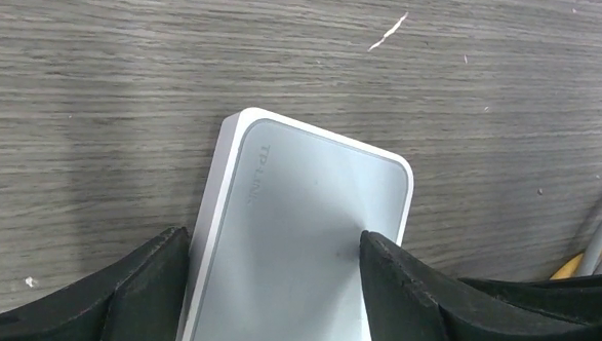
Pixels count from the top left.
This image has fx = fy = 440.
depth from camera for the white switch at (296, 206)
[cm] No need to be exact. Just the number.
14
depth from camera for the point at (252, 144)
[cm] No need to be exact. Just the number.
13
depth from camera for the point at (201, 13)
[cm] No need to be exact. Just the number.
15
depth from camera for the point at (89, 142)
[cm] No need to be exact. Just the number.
14
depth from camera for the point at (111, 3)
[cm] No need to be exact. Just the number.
14
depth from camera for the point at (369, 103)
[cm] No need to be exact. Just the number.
18
